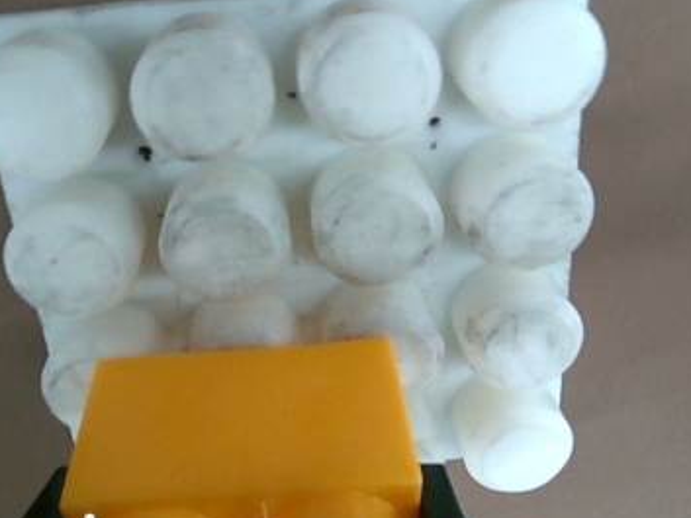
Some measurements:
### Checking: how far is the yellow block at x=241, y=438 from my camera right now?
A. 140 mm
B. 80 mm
A.

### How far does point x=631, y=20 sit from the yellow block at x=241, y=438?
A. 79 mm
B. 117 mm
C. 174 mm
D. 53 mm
B.

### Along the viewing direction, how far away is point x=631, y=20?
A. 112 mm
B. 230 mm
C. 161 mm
C.

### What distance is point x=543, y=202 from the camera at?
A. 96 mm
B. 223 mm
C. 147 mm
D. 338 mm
C.

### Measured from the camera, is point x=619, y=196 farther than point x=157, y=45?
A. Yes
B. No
A.

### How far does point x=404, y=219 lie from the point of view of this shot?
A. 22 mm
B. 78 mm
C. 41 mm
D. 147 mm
D.

